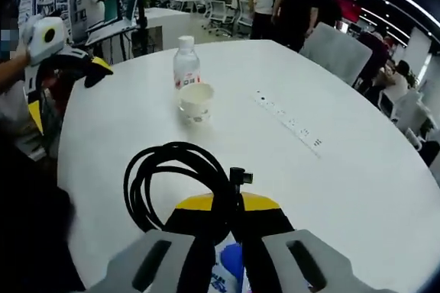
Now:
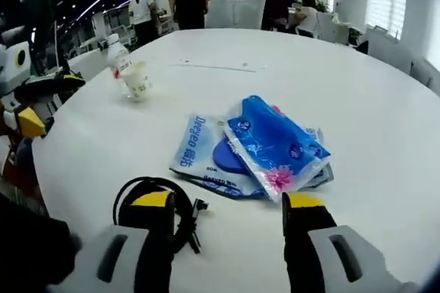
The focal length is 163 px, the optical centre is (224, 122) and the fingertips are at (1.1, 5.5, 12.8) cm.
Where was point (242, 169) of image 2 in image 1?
[237, 273]
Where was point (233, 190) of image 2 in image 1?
[219, 284]
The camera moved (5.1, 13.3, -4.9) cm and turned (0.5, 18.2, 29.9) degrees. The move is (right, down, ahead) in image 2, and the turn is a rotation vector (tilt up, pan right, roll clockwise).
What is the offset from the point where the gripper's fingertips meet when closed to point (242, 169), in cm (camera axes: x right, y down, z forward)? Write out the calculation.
Same point in image 1: (237, 273)
Lens distortion: too large to triangulate
Depth by eye ≈ 20.8 cm
Right of the camera ≈ 2.3 cm
Down from the camera ≈ 6.3 cm
From the fingertips = (right, down, depth) - fingertips = (2.3, 6.3, 20.8) - (1.1, 5.5, 12.8) = (1.2, 0.8, 8.0) cm
Between the fingers? no
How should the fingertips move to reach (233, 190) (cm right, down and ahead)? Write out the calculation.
Same point in image 1: (219, 284)
Lens distortion: too large to triangulate
Depth by eye ≈ 19.4 cm
Right of the camera ≈ 1.1 cm
Down from the camera ≈ 8.7 cm
From the fingertips = (right, down, depth) - fingertips = (1.1, 8.7, 19.4) - (1.1, 5.5, 12.8) = (0.0, 3.2, 6.6) cm
Between the fingers? no
